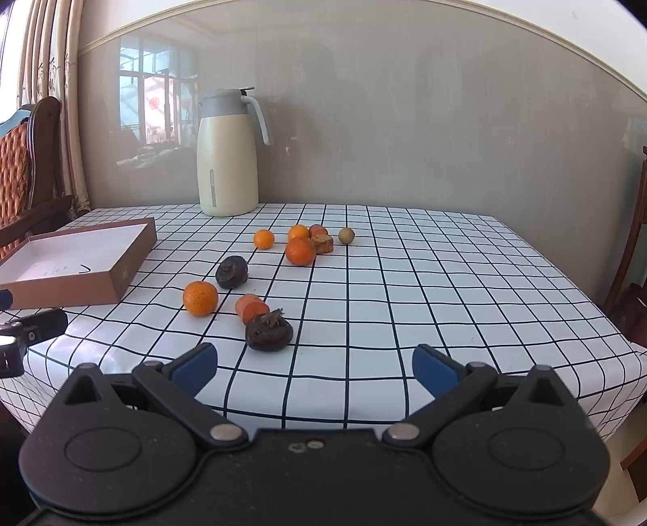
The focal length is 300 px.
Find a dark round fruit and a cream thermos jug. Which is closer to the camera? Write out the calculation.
Dark round fruit: at (231, 272), depth ≈ 35.5 cm
Cream thermos jug: at (227, 155), depth ≈ 56.0 cm
Depths: 35.5 < 56.0
Closer: dark round fruit
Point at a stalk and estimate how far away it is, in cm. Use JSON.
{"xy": [269, 331], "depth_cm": 26.4}
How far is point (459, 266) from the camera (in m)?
0.425
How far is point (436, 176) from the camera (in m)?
0.664
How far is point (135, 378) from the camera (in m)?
0.074
